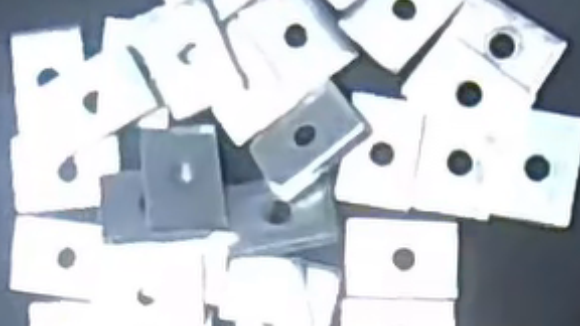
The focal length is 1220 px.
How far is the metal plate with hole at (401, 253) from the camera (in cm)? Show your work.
Edges: (343, 258), (458, 258)
Actual size ≈ 2.9 cm
Size in the image = 458 − 343 = 115 px
Depth = focal length × actual size ÷ size in the image = 1220 × 2.9 ÷ 115 = 30.8 cm
